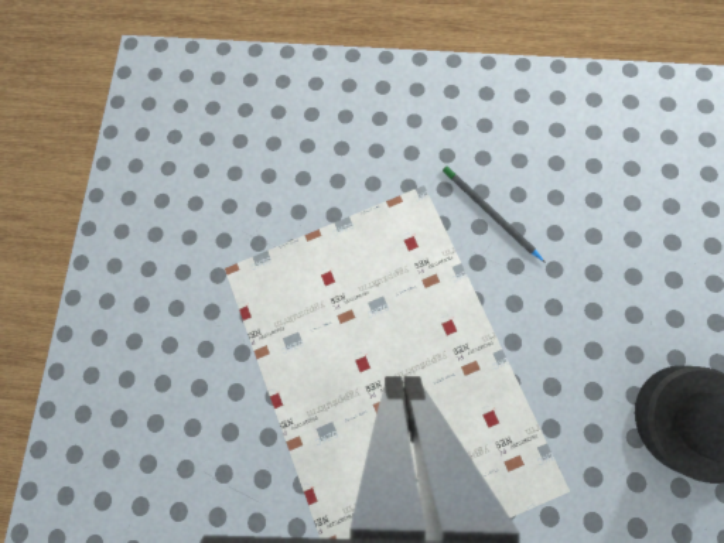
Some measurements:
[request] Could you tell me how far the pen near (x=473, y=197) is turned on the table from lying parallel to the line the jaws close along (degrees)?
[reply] 47
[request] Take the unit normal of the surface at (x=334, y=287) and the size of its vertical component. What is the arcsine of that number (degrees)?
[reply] 90
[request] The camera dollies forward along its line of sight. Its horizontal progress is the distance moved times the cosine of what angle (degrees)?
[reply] 80
